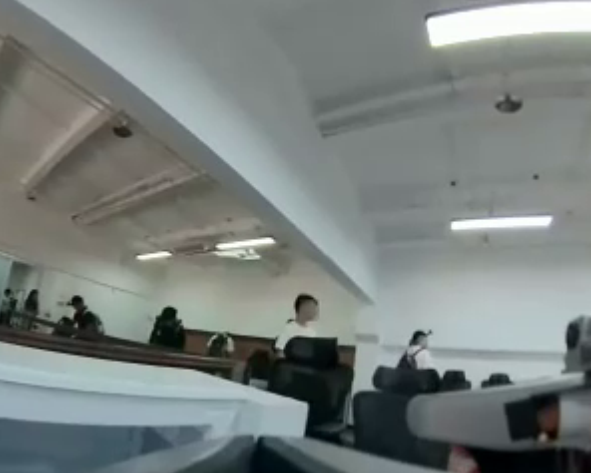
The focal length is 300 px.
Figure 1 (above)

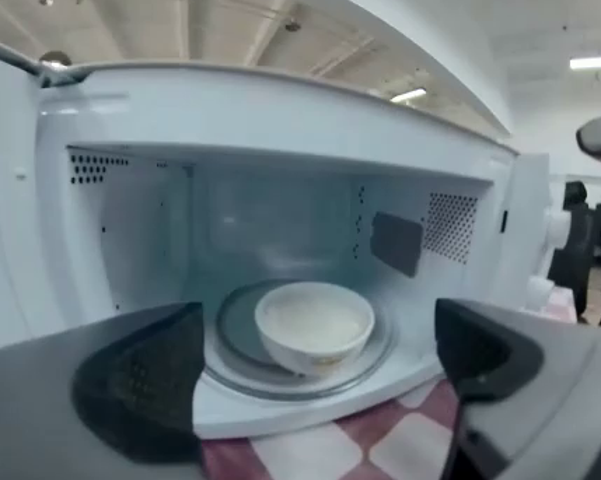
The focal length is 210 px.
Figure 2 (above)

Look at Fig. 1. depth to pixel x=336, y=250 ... 3.32 m.
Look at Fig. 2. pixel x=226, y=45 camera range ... 2.96 m.
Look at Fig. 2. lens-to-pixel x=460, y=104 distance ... 3.13 m.
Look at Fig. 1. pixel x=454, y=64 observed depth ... 2.48 m.
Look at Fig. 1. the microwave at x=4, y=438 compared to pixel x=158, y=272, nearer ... The microwave at x=4, y=438.
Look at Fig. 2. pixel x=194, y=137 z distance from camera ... 0.08 m.
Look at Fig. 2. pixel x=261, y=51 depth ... 2.97 m.
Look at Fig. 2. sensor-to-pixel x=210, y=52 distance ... 3.16 m.
